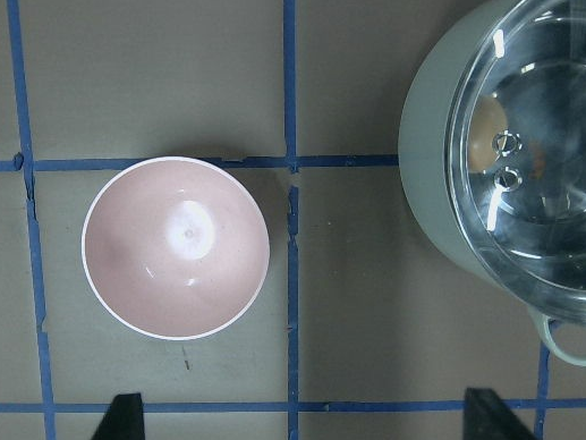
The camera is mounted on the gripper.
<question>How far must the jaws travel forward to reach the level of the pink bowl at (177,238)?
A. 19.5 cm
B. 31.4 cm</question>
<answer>B. 31.4 cm</answer>
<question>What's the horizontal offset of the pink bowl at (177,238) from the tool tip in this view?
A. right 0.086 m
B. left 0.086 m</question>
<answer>B. left 0.086 m</answer>
